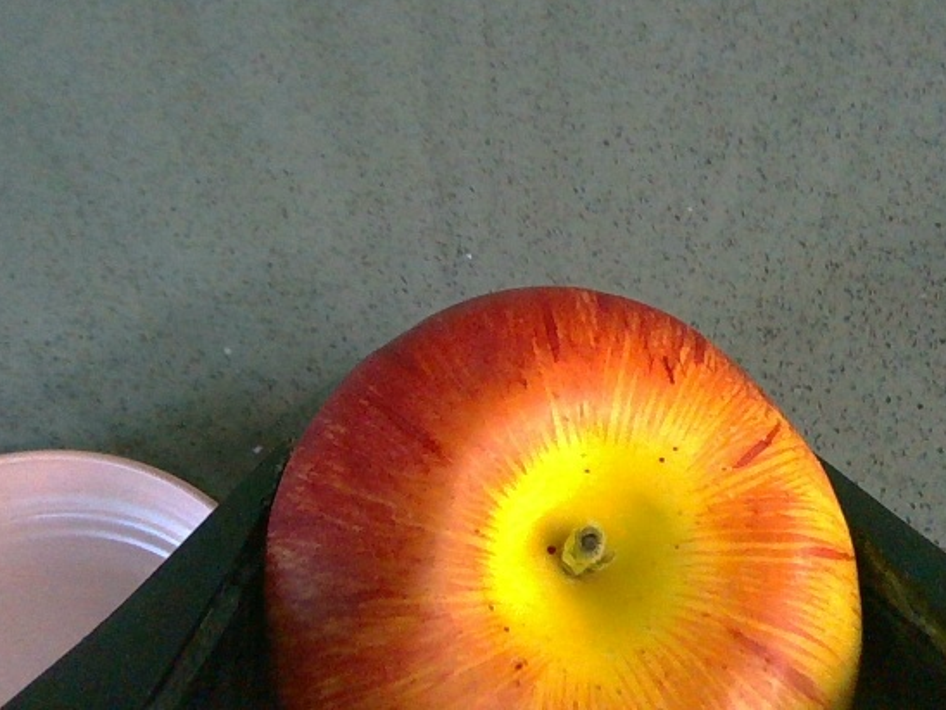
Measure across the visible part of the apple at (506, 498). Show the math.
Physical size ~ 6.0 cm
Edges: (275, 498), (834, 498)
Size in pixels = 834 - 275 = 559 px
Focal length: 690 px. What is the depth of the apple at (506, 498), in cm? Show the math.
Distance from the camera = focal length * physical size / size in pixels = 690 * 6.0 / 559 = 7.4 cm
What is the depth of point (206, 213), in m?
0.304
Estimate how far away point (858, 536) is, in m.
0.076
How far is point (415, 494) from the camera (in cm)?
6.8
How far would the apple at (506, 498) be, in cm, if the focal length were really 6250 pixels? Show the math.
Distance from the camera = focal length * physical size / size in pixels = 6250 * 6.0 / 559 = 67.1 cm
